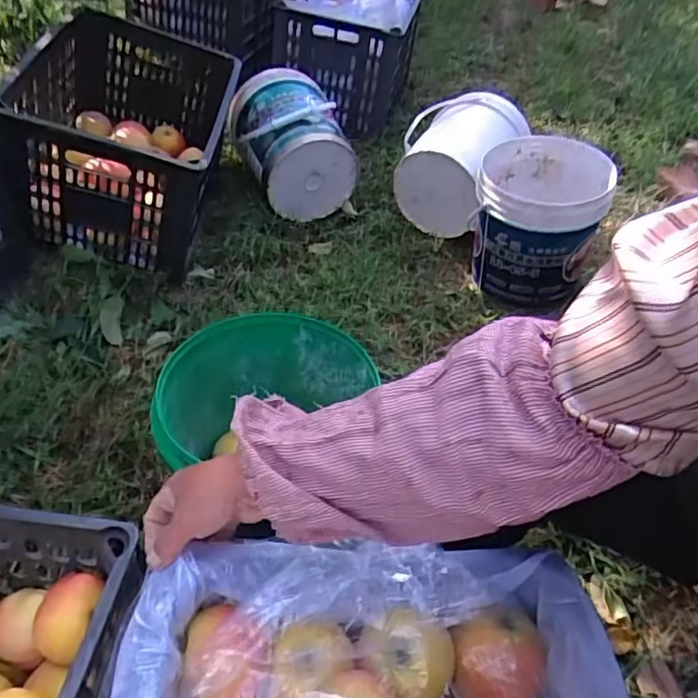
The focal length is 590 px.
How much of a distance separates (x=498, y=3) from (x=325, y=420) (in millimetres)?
2339

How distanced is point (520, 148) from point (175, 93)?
762 millimetres

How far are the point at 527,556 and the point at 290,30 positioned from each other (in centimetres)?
137.3

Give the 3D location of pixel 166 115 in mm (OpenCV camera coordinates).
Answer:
(-421, -539, 1370)

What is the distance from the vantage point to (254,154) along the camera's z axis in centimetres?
120.6

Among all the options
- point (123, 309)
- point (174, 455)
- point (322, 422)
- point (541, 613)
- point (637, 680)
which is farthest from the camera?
point (123, 309)

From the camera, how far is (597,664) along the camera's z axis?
18.52 inches

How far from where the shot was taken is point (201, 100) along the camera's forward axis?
1.352 metres

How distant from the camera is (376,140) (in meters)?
1.517

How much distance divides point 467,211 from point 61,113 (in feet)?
2.735

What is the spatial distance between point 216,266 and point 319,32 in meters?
0.640

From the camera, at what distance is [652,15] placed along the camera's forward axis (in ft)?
7.045

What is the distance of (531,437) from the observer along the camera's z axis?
1.105 feet

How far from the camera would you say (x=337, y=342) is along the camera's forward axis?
2.510 feet

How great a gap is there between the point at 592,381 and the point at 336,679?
0.317 meters

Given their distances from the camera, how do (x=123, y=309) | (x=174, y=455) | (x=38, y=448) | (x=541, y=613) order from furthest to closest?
1. (x=123, y=309)
2. (x=38, y=448)
3. (x=174, y=455)
4. (x=541, y=613)

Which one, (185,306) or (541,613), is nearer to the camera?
(541,613)

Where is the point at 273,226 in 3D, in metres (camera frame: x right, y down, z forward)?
(-0.153, -0.250, 1.204)

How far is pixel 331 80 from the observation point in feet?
4.704

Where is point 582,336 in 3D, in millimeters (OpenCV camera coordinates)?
(123, -7, 312)

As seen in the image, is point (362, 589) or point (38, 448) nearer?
point (362, 589)

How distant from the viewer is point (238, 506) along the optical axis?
1.485ft

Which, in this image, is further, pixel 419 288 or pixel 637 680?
pixel 419 288
